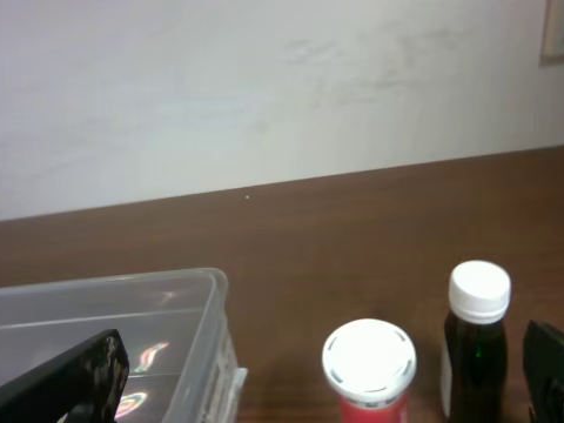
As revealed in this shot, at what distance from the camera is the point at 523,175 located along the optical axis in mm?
507

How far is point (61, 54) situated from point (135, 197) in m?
0.237

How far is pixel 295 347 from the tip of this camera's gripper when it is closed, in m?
0.242

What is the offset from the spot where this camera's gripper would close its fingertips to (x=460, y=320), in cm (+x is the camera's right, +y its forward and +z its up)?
(9.0, 10.5, -2.4)

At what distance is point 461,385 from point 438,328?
10.3 centimetres

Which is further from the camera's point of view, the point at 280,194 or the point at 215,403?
the point at 280,194

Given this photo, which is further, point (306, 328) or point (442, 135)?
point (442, 135)

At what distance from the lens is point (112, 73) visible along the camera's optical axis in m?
0.579

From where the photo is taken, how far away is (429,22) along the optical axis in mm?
512

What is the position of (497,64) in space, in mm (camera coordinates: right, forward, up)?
(313, 527, 214)

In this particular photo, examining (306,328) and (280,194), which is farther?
(280,194)

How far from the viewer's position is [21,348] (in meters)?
0.321

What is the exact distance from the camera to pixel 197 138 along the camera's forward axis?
614mm

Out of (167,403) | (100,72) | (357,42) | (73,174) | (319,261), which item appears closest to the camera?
(167,403)

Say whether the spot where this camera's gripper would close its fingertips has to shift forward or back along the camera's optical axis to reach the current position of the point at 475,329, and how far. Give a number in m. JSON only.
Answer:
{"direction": "forward", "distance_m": 0.099}

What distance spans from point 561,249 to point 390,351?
331 mm

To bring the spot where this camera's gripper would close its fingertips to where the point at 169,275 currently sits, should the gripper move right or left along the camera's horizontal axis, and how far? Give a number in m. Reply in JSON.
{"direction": "left", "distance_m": 0.085}

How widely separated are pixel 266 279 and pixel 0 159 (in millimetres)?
528

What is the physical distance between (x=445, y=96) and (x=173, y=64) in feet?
1.334

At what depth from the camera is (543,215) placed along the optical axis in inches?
16.47

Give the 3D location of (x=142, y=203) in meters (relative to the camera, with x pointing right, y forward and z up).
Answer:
(-0.232, 0.658, 0.013)

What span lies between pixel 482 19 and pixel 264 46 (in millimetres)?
305

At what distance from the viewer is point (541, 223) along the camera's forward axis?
403mm

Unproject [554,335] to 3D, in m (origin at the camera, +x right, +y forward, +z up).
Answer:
(0.057, 0.075, -0.026)

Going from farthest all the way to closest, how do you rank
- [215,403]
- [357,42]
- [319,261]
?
1. [357,42]
2. [319,261]
3. [215,403]

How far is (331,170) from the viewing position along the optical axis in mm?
623

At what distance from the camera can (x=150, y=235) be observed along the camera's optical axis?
55.3 centimetres
